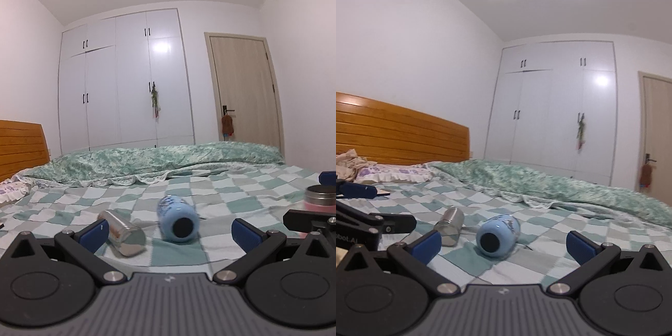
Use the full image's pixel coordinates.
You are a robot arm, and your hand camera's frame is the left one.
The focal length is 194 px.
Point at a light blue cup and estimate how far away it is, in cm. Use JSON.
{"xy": [178, 222], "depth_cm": 37.7}
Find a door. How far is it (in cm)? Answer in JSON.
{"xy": [244, 93], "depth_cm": 217.4}
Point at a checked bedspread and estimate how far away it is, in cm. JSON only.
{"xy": [236, 186], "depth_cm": 76.4}
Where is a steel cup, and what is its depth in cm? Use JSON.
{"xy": [125, 234], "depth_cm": 33.8}
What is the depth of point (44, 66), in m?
1.74
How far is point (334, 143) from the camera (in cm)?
135.5
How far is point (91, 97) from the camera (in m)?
2.17
